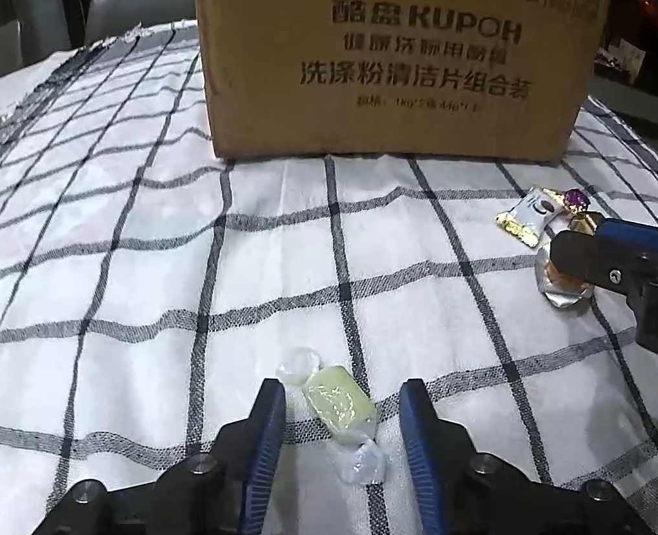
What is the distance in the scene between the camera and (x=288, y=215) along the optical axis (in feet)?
0.642

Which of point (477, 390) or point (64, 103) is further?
point (64, 103)

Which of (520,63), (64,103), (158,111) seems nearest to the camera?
(520,63)

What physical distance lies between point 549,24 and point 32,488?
32.2 cm

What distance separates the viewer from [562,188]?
226 millimetres

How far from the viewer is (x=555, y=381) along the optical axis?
0.134 m

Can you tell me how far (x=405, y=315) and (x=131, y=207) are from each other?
158mm

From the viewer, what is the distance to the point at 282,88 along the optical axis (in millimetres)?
194

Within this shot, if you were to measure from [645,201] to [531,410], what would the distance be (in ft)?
0.714

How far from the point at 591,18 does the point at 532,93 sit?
0.065m

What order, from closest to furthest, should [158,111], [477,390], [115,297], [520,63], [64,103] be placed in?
[477,390] < [115,297] < [520,63] < [158,111] < [64,103]

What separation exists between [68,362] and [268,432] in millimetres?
100

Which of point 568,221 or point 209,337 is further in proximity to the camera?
point 568,221

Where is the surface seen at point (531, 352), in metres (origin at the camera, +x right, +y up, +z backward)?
(0.082, -0.034, -0.143)

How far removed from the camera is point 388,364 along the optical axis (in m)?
0.140

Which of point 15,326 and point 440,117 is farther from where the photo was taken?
point 440,117

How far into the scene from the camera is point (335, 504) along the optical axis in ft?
0.345

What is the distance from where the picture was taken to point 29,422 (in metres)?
0.115

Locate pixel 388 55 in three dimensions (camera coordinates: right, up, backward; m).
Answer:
(0.030, 0.111, -0.183)

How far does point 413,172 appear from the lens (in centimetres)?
22.5

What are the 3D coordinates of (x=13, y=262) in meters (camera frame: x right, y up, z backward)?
(-0.181, 0.006, -0.175)

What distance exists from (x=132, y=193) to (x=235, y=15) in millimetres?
116

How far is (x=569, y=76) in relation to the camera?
18.8 centimetres
